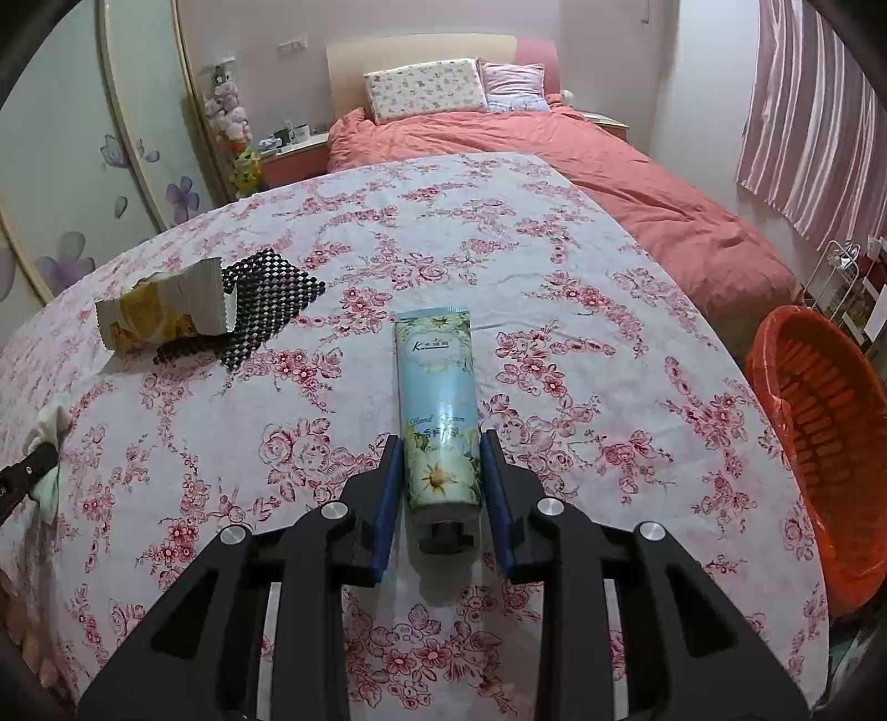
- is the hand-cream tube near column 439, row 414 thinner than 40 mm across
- yes
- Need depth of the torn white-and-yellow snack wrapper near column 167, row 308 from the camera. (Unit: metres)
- 0.157 m
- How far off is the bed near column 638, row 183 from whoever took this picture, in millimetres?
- 932 mm
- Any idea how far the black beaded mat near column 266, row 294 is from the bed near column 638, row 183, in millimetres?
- 1223 mm
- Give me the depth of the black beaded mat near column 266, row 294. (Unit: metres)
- 0.193 m
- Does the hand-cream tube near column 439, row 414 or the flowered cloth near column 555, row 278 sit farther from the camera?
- the flowered cloth
